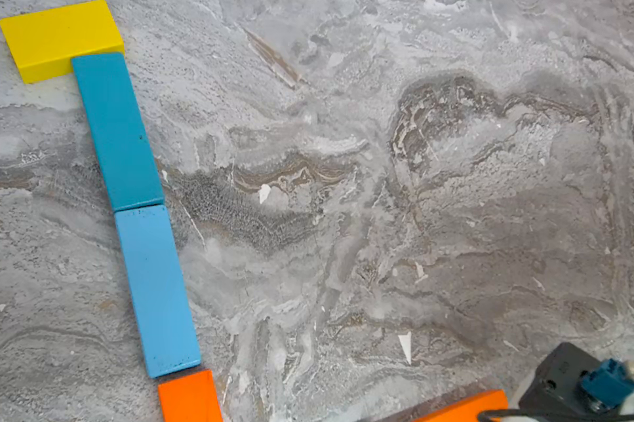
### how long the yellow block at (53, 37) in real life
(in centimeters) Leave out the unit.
5.8

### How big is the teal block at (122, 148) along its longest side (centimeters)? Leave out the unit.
8.9

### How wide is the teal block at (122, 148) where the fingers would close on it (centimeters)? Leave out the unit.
2.8

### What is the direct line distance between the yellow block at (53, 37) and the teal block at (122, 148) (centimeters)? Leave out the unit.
7.1

